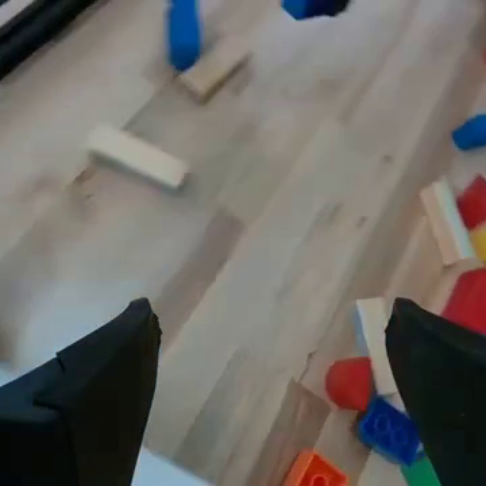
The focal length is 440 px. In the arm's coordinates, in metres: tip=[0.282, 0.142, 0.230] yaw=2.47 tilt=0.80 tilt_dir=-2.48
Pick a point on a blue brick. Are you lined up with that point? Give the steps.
Blue brick: at (386, 429)
Going straight down, the gripper lands at: (171, 398)
Offset right in the picture ≈ 0.158 m
Offset up in the picture ≈ -0.020 m
Picture right, in the arm's axes = (cos(yaw), sin(yaw)) = (cos(2.47), sin(2.47)) = (-0.783, 0.622)
Picture up, in the arm's axes = (-sin(yaw), cos(yaw)) = (-0.622, -0.783)
Move = offset right × picture right + offset up × picture up = 0.158 × (-0.783, 0.622) + (-0.020) × (-0.622, -0.783) = (-0.111, 0.114) m
Target = tip + move = (0.282, 0.142) + (-0.111, 0.114) = (0.171, 0.256) m
Distance to move = √((-0.111)² + 0.114²) = 0.159 m
Lined up (within 0.02 m)? 0.159 ≥ 0.02, so no
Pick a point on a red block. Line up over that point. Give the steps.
Red block: at (474, 304)
Going straight down, the gripper lands at: (171, 398)
Offset right in the picture ≈ 0.247 m
Offset up in the picture ≈ 0.077 m
Picture right, in the arm's axes = (cos(yaw), sin(yaw)) = (cos(2.47), sin(2.47)) = (-0.783, 0.622)
Picture up, in the arm's axes = (-sin(yaw), cos(yaw)) = (-0.622, -0.783)
Move = offset right × picture right + offset up × picture up = 0.247 × (-0.783, 0.622) + 0.077 × (-0.622, -0.783) = (-0.241, 0.093) m
Target = tip + move = (0.282, 0.142) + (-0.241, 0.093) = (0.041, 0.235) m
Distance to move = √((-0.241)² + 0.093²) = 0.258 m
Already lined up (within 0.02 m)? 0.258 ≥ 0.02, so no
